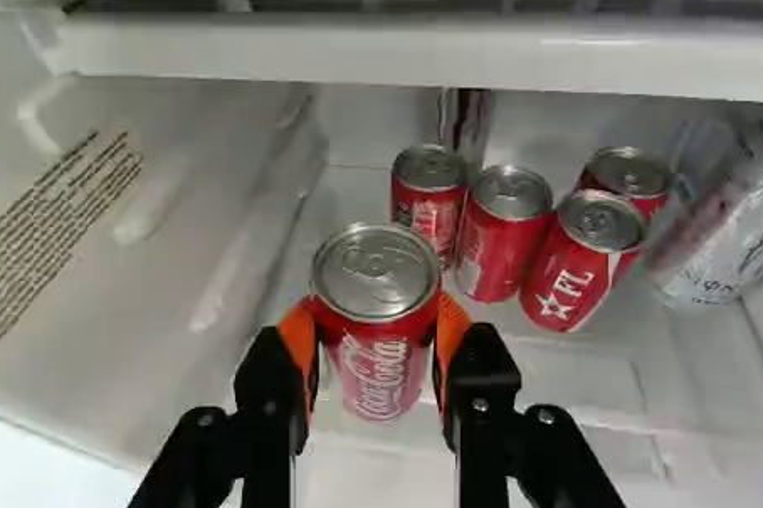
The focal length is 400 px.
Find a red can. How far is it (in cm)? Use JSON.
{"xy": [597, 231], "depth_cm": 24.9}
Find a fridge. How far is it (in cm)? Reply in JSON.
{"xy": [178, 37], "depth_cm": 12.0}
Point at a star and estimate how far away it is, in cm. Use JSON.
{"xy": [552, 310], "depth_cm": 29.6}
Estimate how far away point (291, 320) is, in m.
0.17
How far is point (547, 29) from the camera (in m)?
0.10
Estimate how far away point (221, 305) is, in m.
0.27
